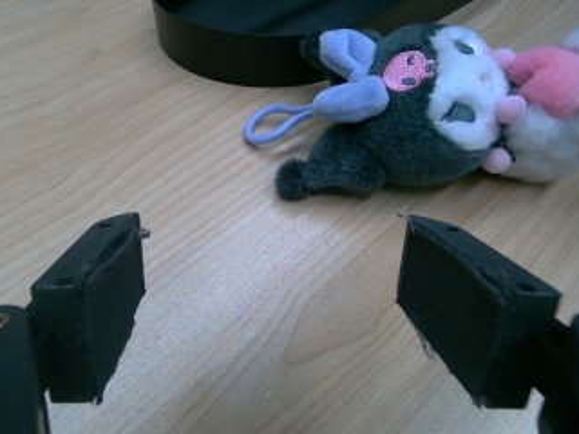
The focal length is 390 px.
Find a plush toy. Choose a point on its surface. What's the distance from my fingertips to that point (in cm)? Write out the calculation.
Where the fingertips would meet: at (267, 243), depth ≈ 11.4 cm
Plush toy: at (418, 103), depth ≈ 14.8 cm
Ahead = object depth - fingertip depth = 14.8 - 11.4 = 3.4 cm
Right of the fingertips ≈ 6.1 cm
Down from the fingertips ≈ -5.1 cm
Total distance = √(ahead² + right² + down²) = √(3.4² + 6.1² + (-5.1)²) = 8.6 cm
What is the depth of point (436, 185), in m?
0.177
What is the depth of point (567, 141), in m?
0.148
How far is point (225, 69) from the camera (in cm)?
22.3
